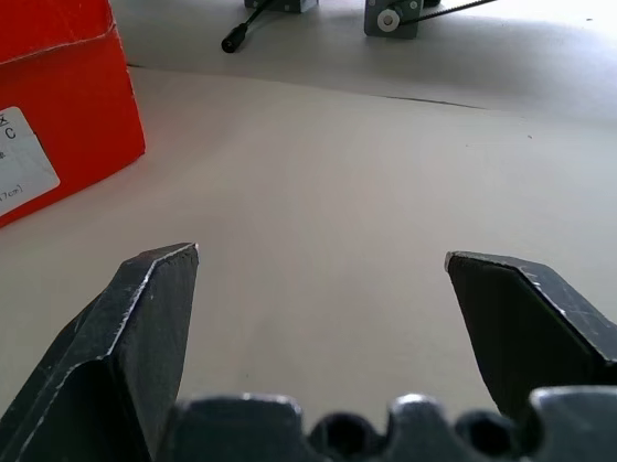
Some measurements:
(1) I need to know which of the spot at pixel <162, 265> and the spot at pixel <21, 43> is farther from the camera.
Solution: I'd go with the spot at pixel <21, 43>.
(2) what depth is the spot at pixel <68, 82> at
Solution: That's 0.193m.
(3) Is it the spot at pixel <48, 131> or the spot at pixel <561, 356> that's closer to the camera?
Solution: The closer one is the spot at pixel <561, 356>.
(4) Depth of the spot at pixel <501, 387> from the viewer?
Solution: Somewhere near 0.083m.
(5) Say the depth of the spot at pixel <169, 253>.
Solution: Its depth is about 0.086m.
